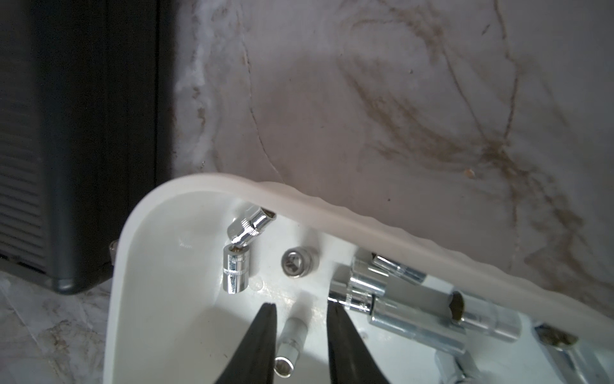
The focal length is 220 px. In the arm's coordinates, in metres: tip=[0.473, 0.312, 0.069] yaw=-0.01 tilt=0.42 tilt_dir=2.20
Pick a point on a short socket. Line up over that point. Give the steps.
Short socket: pixel (235, 277)
Spot straight below the gripper: (321, 267)
Offset right in the image ≈ -0.053 m
Offset up in the image ≈ -0.008 m
Image right, in the arm's axes = (cos(yaw), sin(yaw)) = (cos(-0.01), sin(-0.01)) = (1.000, -0.010)
Image up, in the arm's axes = (-sin(yaw), cos(yaw)) = (0.010, 1.000)
Move = offset right · image right + offset up · image up = -0.053 · (1.000, -0.010) + (-0.008) · (0.010, 1.000) = (-0.053, -0.007) m
New position = tip + move = (0.473, 0.312) + (-0.053, -0.007) = (0.420, 0.305) m
Length of the move = √((-0.053)² + (-0.007)²) = 0.053 m
Lined up to begin with (within 0.02 m)? 0.053 ≥ 0.02, so no
